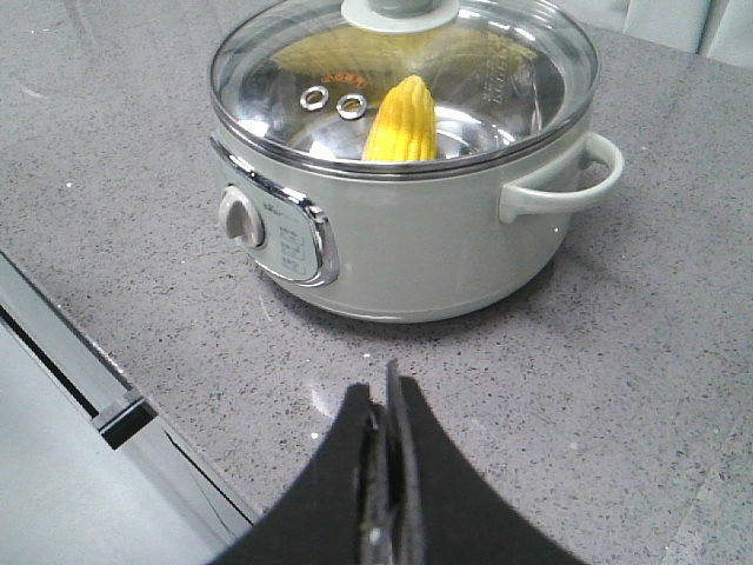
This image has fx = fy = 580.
If the round knob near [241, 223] were pushed directly toward the centre of the photo, which way would it move in the image, right or left?
right
Shove the round knob away from the corn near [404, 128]: does it go right or left in this picture?
left
